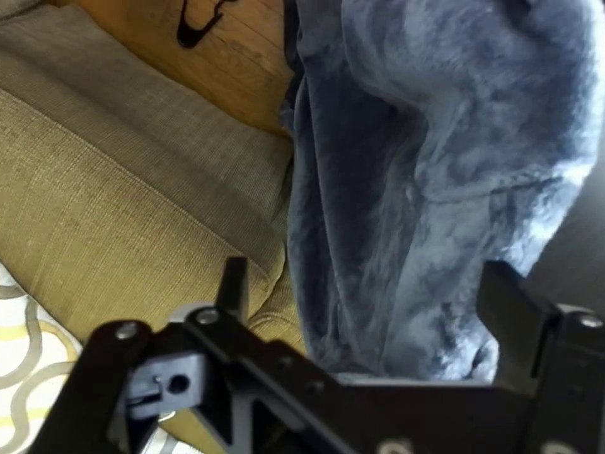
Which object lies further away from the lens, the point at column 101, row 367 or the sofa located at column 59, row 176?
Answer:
It would be the sofa located at column 59, row 176.
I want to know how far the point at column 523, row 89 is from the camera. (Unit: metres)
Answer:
0.184 m.
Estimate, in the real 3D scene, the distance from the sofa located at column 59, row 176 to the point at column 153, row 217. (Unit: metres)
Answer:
Estimated: 0.132 m.
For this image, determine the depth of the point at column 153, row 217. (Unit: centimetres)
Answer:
Its depth is about 64.1 cm.
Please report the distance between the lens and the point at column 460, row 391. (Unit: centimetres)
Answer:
Its depth is about 10.0 cm.
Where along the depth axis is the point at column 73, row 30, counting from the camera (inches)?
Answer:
Maybe 34.9 in.
